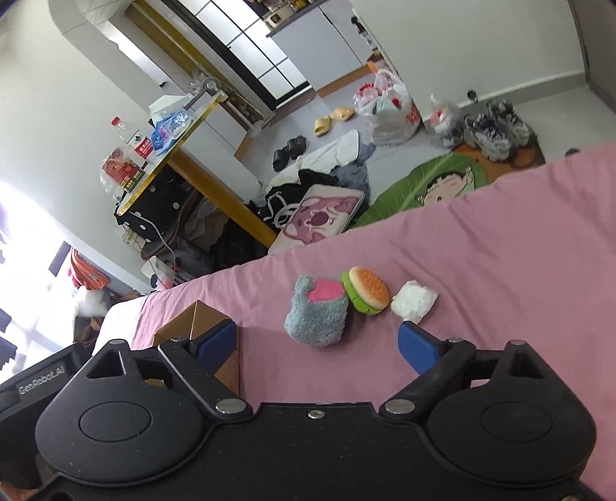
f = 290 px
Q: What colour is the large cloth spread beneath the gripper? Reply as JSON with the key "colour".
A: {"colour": "pink"}
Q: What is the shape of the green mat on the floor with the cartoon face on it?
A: It is leaf-like, with a rounded, curving outline.
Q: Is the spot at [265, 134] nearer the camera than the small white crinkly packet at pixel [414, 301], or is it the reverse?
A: The small white crinkly packet at pixel [414, 301]
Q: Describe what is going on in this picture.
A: A black two-fingered gripper is held over a bed or similar surface covered in plain fabric, with a few small soft-looking items and an open cardboard box on it. Beyond it is a lived-in room with shoes, plastic bags and mats on the floor, and a cluttered table to the left.
